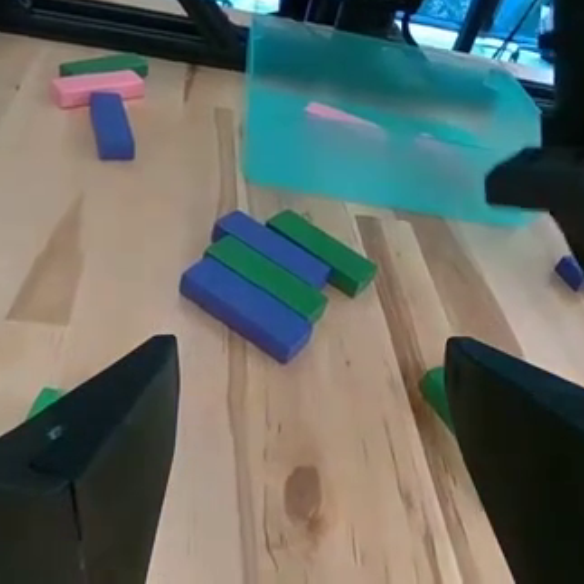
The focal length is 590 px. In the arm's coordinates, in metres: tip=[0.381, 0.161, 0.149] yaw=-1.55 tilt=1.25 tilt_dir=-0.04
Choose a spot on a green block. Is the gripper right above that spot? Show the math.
Green block: pixel (351, 268)
Going straight down, the gripper lands: below the picture
Offset right in the picture ~ 0.066 m
Offset up in the picture ~ 0.209 m
Picture right, in the arm's axes = (cos(yaw), sin(yaw)) = (cos(-1.55), sin(-1.55)) = (0.021, -1.000)
Picture up, in the arm's axes = (-sin(yaw), cos(yaw)) = (1.000, 0.021)
Move = offset right * picture right + offset up * picture up = 0.066 * (0.021, -1.000) + 0.209 * (1.000, 0.021) = (0.210, -0.062) m
Goal = tip + move = (0.381, 0.161) + (0.210, -0.062) = (0.591, 0.099) m
Length of the move = sqrt(0.210**2 + (-0.062)**2) = 0.219 m
Lined up (within 0.02 m)? 0.219 >= 0.02, so no
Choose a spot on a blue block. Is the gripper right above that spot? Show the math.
Blue block: pixel (250, 311)
Going straight down, the gripper lands: below the picture
Offset right in the picture ~ 0.003 m
Offset up in the picture ~ 0.157 m
Picture right, in the arm's axes = (cos(yaw), sin(yaw)) = (cos(-1.55), sin(-1.55)) = (0.021, -1.000)
Picture up, in the arm's axes = (-sin(yaw), cos(yaw)) = (1.000, 0.021)
Move = offset right * picture right + offset up * picture up = 0.003 * (0.021, -1.000) + 0.157 * (1.000, 0.021) = (0.157, 0.000) m
Goal = tip + move = (0.381, 0.161) + (0.157, 0.000) = (0.538, 0.161) m
Length of the move = sqrt(0.157**2 + 0.000**2) = 0.157 m
Lined up (within 0.02 m)? 0.157 >= 0.02, so no
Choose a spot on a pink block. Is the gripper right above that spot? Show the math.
Pink block: pixel (73, 87)
Going straight down, the gripper lands: below the picture
Offset right in the picture ~ -0.147 m
Offset up in the picture ~ 0.374 m
Picture right, in the arm's axes = (cos(yaw), sin(yaw)) = (cos(-1.55), sin(-1.55)) = (0.021, -1.000)
Picture up, in the arm's axes = (-sin(yaw), cos(yaw)) = (1.000, 0.021)
Move = offset right * picture right + offset up * picture up = -0.147 * (0.021, -1.000) + 0.374 * (1.000, 0.021) = (0.371, 0.155) m
Goal = tip + move = (0.381, 0.161) + (0.371, 0.155) = (0.752, 0.316) m
Length of the move = sqrt(0.371**2 + 0.155**2) = 0.402 m
Lined up (within 0.02 m)? 0.402 >= 0.02, so no
